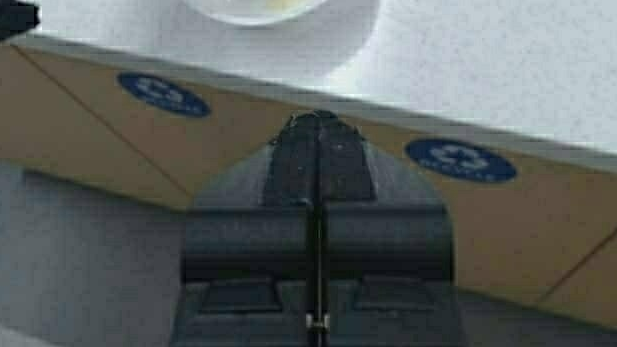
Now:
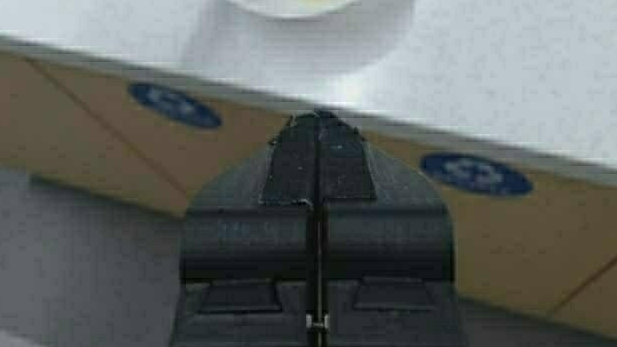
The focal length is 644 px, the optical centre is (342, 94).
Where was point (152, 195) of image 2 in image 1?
[144, 187]
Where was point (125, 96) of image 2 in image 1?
[116, 87]
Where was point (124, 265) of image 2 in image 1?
[116, 257]
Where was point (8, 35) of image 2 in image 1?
out of view
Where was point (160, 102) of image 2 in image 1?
[149, 92]
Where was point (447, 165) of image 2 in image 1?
[431, 150]
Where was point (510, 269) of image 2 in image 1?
[499, 256]
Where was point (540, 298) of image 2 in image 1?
[529, 286]
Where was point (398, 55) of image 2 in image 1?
[382, 40]
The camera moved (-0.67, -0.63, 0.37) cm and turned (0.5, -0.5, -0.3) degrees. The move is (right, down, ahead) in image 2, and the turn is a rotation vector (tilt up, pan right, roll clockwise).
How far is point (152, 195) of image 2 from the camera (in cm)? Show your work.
Same point in image 1: (144, 187)
Lens distortion: small
Corrected for the turn = (144, 187) rotated by (-0.5, 0.5, 0.3) degrees = (149, 191)
Disparity in y = 191 - 195 = -4 px, too small to triangulate
Depth by eye: about 115.1 cm
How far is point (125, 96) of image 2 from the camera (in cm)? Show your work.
Same point in image 1: (116, 87)
Lens distortion: small
Corrected for the turn = (116, 87) rotated by (-0.5, 0.5, 0.3) degrees = (122, 91)
Disparity in y = 91 - 96 = -5 px, too small to triangulate
Depth by eye: about 59.9 cm
